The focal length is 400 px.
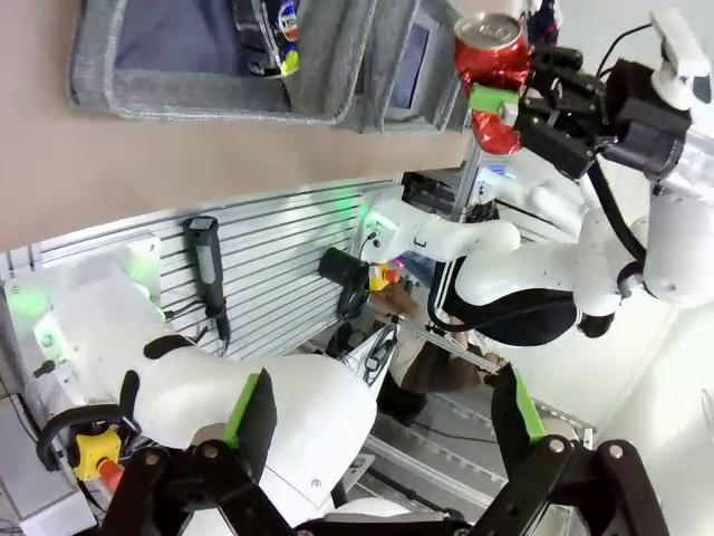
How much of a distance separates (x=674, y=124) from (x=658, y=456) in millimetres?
2850

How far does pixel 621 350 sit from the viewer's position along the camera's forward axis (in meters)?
3.252

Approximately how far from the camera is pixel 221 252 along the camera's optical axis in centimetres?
67.6

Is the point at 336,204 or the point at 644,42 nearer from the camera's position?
the point at 336,204

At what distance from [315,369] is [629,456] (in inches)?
12.30

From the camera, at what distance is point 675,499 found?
150.8 cm

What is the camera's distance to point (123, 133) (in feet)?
0.948

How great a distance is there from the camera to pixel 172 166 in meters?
0.352

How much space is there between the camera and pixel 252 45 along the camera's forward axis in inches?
13.01

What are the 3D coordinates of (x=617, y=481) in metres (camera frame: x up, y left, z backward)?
(-0.052, -0.064, -0.077)

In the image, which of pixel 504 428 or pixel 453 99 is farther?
pixel 453 99

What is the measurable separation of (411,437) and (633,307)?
7.669 feet

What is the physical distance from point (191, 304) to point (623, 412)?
3.892 metres

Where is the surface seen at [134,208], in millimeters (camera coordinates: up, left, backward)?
(61, 211, -333)

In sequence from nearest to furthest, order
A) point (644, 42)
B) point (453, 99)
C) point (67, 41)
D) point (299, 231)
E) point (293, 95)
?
1. point (67, 41)
2. point (293, 95)
3. point (453, 99)
4. point (299, 231)
5. point (644, 42)

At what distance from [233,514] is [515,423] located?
0.084 metres

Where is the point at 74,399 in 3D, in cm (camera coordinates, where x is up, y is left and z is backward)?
(-16.7, 38.3, -42.5)

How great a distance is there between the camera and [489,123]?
12.29 inches

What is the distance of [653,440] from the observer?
2.209m

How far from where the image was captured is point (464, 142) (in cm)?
109.4

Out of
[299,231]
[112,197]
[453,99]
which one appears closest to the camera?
[112,197]

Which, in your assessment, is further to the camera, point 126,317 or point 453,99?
point 453,99

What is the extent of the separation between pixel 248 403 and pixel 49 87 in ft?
0.911
